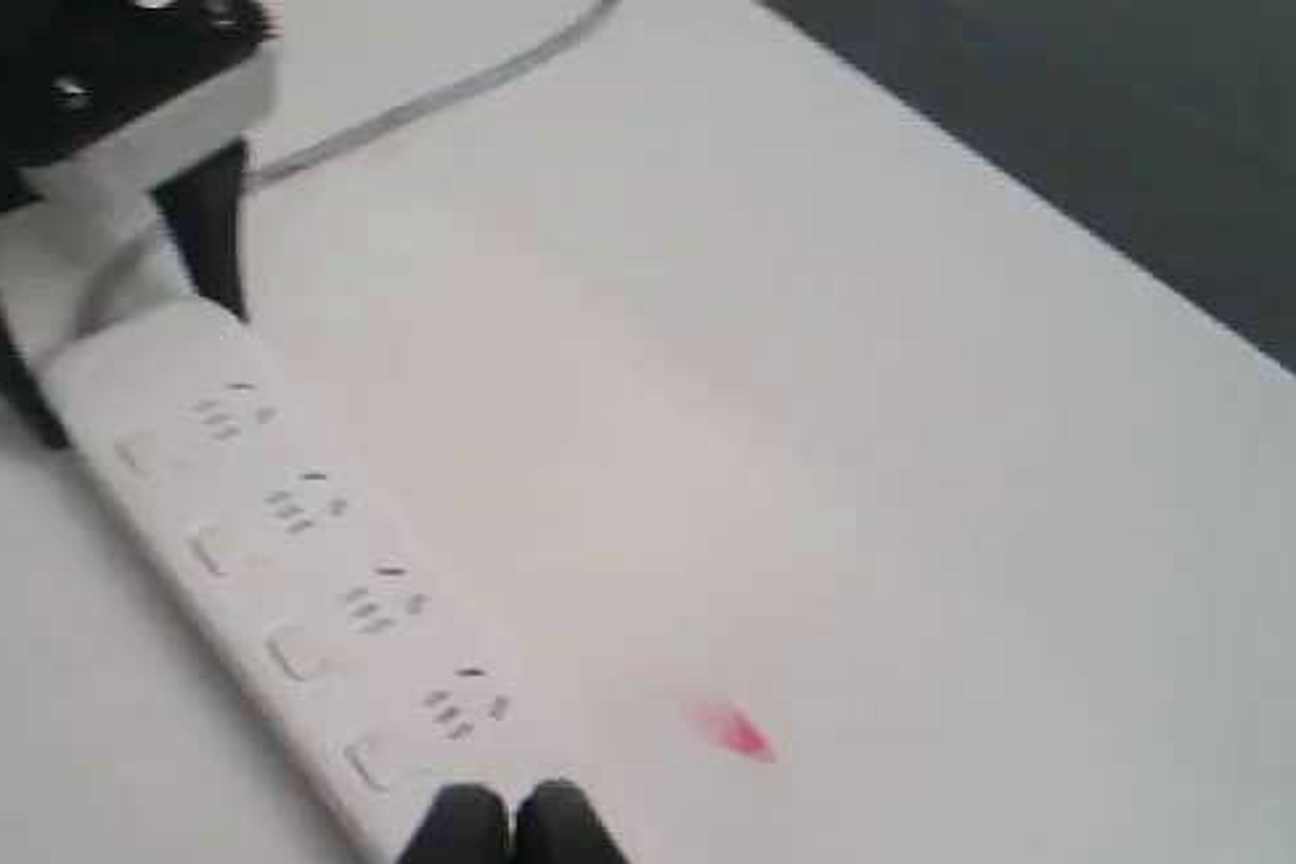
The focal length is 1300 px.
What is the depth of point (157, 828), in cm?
39.8
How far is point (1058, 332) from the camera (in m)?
0.545
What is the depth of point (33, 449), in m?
0.455
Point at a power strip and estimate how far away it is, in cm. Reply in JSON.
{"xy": [393, 695], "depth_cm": 39.6}
